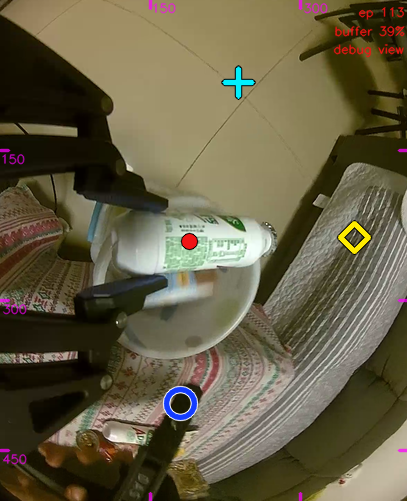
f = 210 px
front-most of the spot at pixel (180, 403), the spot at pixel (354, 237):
spot at pixel (180, 403)
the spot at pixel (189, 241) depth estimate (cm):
12
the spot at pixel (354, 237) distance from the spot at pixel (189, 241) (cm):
50
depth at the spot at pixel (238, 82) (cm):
43
